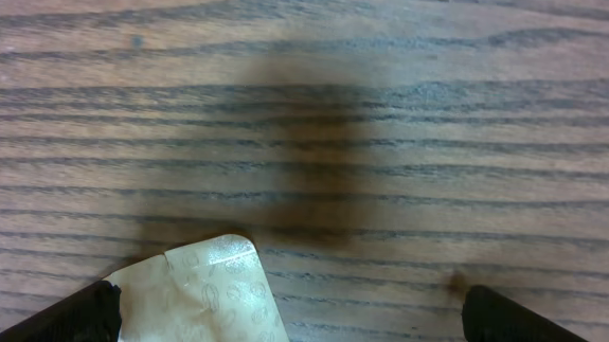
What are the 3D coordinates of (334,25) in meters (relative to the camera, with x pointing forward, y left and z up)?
(0.096, -0.008, 0.040)

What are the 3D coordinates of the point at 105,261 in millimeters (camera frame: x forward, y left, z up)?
(108, 64, -29)

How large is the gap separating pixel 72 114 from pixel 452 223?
4.68 inches

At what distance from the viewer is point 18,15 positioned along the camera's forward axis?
0.100 metres

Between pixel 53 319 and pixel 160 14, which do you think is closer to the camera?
pixel 53 319

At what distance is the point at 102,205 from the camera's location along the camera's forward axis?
0.348 ft

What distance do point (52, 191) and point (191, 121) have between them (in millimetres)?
51

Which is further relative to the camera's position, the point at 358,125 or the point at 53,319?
the point at 358,125

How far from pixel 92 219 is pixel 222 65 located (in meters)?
0.064

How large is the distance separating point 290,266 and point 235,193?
0.028m

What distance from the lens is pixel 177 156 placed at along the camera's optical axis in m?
0.103

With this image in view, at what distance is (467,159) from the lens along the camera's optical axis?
98mm

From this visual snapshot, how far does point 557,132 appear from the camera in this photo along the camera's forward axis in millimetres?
96

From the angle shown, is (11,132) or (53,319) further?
(11,132)

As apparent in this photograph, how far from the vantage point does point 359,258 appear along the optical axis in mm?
104

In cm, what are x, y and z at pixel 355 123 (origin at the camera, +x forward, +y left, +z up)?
(9.9, -1.5, 1.4)

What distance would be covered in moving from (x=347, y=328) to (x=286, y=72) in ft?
0.263

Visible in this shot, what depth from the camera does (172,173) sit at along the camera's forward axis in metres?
0.104

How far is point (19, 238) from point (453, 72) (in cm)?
14.4

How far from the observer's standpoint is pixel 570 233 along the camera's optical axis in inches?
3.91

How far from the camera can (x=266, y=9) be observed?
96 millimetres
